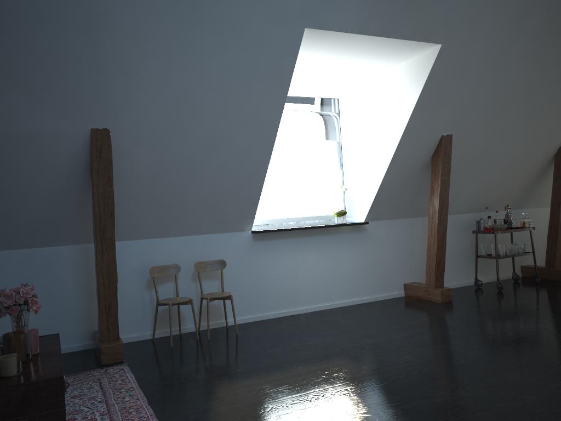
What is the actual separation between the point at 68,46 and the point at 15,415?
237 cm

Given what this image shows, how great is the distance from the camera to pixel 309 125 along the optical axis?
11477mm

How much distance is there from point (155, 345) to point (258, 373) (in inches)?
53.2

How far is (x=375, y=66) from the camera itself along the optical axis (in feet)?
16.6

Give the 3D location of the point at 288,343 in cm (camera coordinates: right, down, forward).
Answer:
(7, 114, 417)

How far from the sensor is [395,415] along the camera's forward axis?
263cm

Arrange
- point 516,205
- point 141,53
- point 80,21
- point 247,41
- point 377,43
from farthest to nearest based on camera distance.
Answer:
1. point 516,205
2. point 377,43
3. point 247,41
4. point 141,53
5. point 80,21

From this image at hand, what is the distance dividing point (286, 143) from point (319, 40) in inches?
702

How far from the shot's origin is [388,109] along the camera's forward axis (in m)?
5.23

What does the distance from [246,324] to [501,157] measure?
3.68 m

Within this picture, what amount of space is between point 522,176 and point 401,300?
2.42 m

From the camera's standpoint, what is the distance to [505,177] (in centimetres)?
627

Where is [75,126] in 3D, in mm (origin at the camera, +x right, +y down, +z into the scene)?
(-1551, -638, 3683)

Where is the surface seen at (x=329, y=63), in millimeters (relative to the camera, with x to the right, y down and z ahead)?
(491, -1472, 4860)

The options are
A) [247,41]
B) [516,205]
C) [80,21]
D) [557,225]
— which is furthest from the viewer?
[516,205]

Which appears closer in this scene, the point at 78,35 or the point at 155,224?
the point at 78,35

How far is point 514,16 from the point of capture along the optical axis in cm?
461

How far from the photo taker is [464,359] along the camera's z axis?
3483 millimetres

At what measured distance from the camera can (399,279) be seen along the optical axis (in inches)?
235

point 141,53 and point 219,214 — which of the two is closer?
point 141,53

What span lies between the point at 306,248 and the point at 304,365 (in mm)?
1998

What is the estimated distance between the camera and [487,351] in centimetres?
362

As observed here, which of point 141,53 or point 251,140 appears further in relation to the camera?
point 251,140
